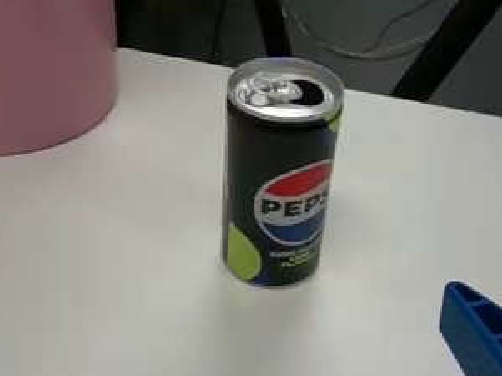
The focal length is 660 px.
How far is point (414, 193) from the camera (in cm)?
39.1
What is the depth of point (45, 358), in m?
0.291
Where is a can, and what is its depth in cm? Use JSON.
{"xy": [284, 174], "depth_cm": 28.7}
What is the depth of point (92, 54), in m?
0.419
